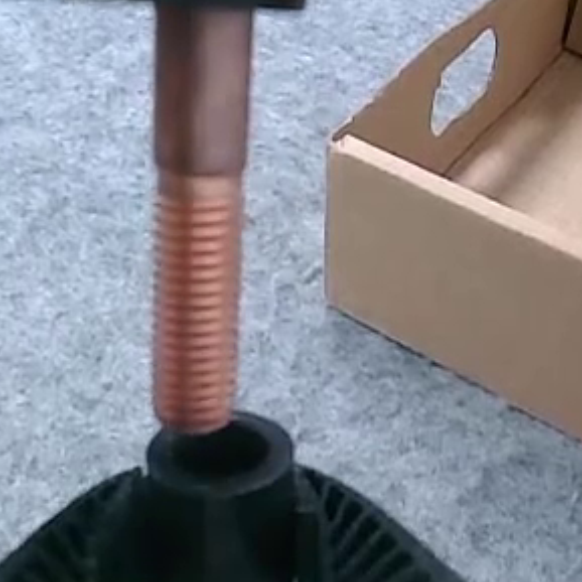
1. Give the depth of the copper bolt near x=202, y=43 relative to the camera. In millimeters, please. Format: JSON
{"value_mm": 87}
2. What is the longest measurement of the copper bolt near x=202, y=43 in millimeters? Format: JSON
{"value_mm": 47}
